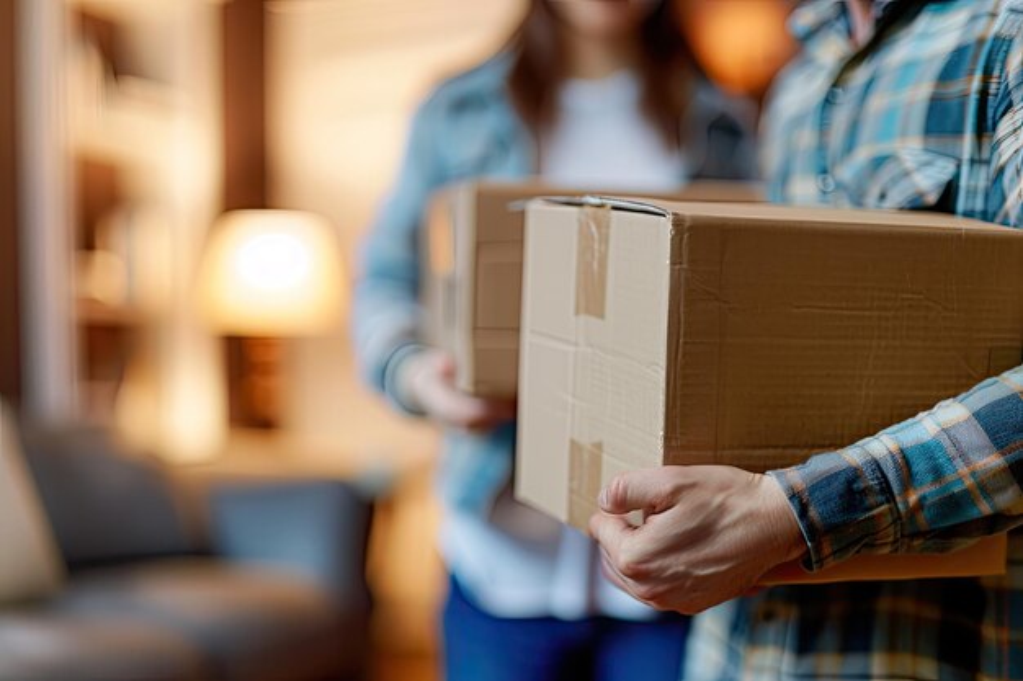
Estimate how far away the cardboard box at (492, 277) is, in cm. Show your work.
Endpoints: (429, 201), (758, 199)
Physical size ≈ 32.3 cm
Apparent size = sqrt((758 - 429)^2 + (201 - 199)^2) = 329 px
Focal length ≈ 1180 px
Distance from the camera = focal length * physical size / apparent size = 1180 * 32.3 / 329 = 115.8 cm
